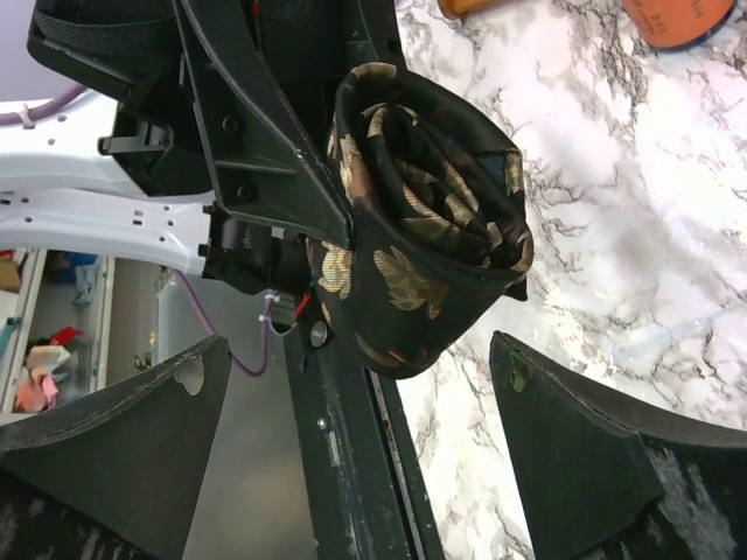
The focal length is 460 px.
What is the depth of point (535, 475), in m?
0.11
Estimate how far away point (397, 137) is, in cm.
16.6
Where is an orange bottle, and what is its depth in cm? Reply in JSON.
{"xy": [670, 23], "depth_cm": 29.0}
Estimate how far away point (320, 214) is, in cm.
16.9
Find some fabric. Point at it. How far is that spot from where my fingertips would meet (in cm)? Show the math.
Where the fingertips would meet: pixel (357, 343), depth ~ 14.9 cm
Fabric: pixel (428, 174), depth ~ 17.1 cm
Forward = object depth - fingertip depth = 17.1 - 14.9 = 2.2 cm
Right of the fingertips ~ 2.6 cm
Down from the fingertips ~ -6.0 cm
Straight-line distance = sqrt(forward**2 + right**2 + down**2) = sqrt(2.2**2 + 2.6**2 + (-6.0)**2) = 6.9 cm
